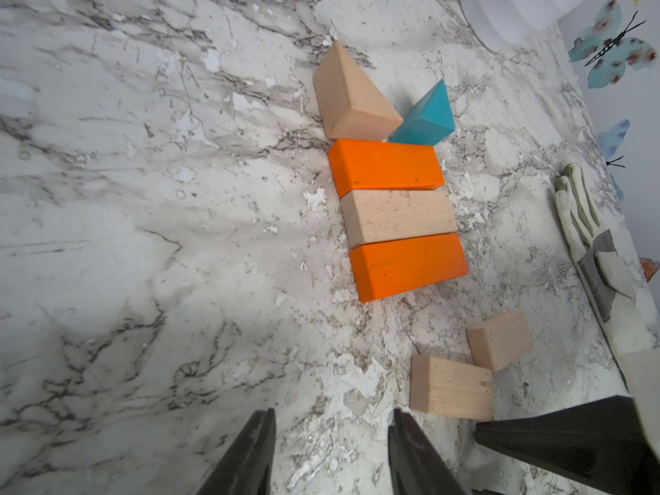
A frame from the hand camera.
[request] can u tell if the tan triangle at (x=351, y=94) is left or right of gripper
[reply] right
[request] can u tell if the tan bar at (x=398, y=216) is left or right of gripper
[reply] right
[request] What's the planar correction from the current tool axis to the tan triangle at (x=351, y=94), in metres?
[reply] right 0.01m; up 0.09m
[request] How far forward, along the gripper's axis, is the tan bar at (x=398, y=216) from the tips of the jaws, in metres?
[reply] 0.11m
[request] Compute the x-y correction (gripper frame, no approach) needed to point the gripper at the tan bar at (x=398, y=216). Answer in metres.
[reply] right 0.04m; up 0.03m
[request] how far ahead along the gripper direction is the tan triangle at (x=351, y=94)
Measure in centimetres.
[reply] 11cm
